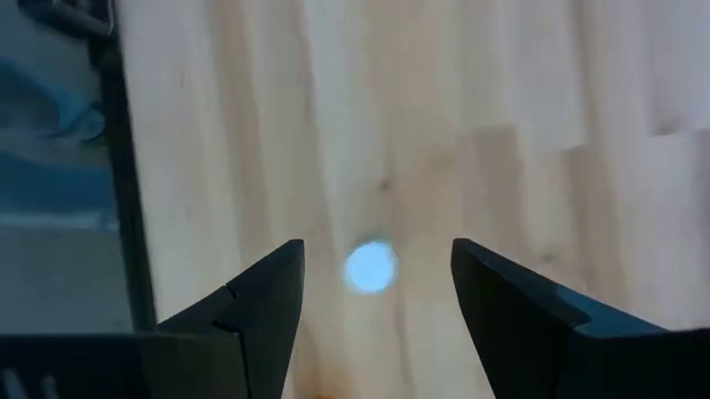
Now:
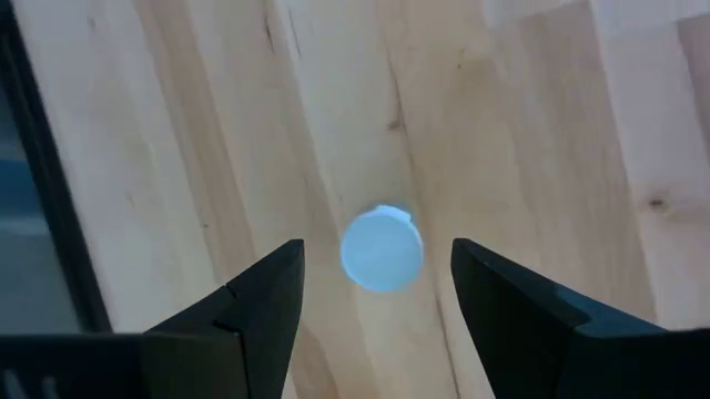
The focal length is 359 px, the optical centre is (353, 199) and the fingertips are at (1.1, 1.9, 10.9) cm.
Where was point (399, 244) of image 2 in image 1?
[381, 264]
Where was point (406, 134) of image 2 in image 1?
[392, 193]
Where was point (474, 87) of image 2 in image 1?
[441, 171]
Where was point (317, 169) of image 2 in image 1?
[329, 207]
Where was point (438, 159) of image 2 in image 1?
[412, 212]
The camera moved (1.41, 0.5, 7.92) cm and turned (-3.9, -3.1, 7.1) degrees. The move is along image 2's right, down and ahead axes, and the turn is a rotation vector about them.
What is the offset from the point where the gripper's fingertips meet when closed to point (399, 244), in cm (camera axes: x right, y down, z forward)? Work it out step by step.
Same point in image 1: (381, 264)
Lens distortion: small, but the point shifts too little to triangulate reliably
Estimated depth ≈ 11.7 cm
Right of the camera = (x − centre x) × depth / focal length = (399 − 353) × 11.7 / 359 = 1.5 cm
Down from the camera = (y − centre y) × depth / focal length = (244 − 199) × 11.7 / 359 = 1.5 cm
From the fingertips = (right, down, depth) − fingertips = (1.5, 1.5, 11.7) − (1.1, 1.9, 10.9) = (0.4, -0.4, 0.8) cm
Between the fingers? maybe
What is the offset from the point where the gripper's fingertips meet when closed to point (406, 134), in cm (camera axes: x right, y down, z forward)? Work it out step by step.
Same point in image 1: (392, 193)
Lens distortion: small
Without the rotation = (392, 193) rotated by (3.9, 3.1, -7.1) degrees = (409, 162)
Parallax in y = 162 − 134 = 28 px
Pixels from centre = 162 − 199 = -37 px
Depth = (focal length × move down − pixels from centre × move ahead) / parallax = (359 × 0.5 − (-37) × 7.92) / 28 = (179.5 − (-293.04)) / 28 = 472.54 / 28 = 16.9 cm
Right of the camera = (x − centre x) × depth / focal length = (406 − 353) × 16.9 / 359 = 2.5 cm
Down from the camera = (y − centre y) × depth / focal length = (134 − 199) × 16.9 / 359 = -3.1 cm
From the fingertips = (right, down, depth) − fingertips = (2.5, -3.1, 16.9) − (1.1, 1.9, 10.9) = (1.4, -5.0, 6.0) cm
Between the fingers? no
